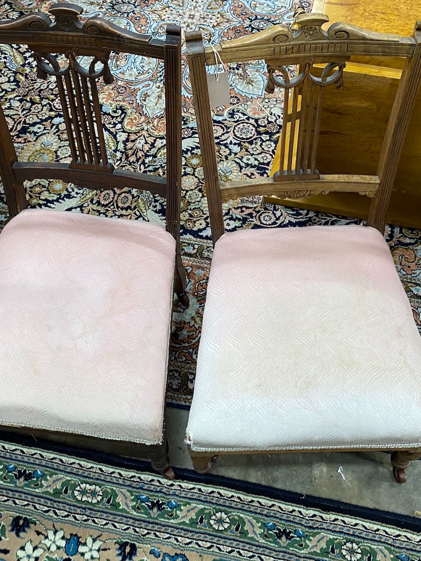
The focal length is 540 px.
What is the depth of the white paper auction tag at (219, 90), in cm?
99.9
